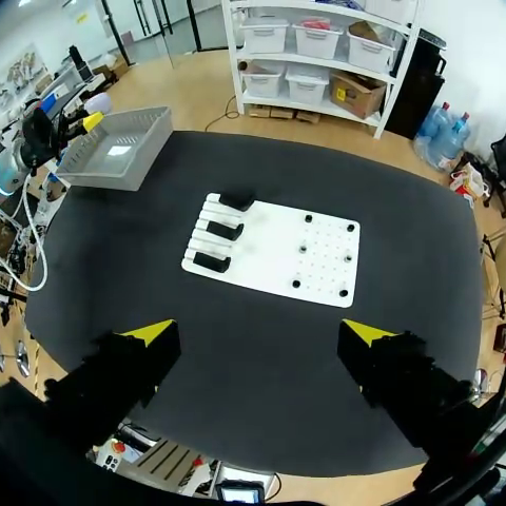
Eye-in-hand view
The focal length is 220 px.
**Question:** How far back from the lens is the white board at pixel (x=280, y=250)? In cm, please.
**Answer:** 38

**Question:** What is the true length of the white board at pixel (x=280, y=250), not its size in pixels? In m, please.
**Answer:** 0.29

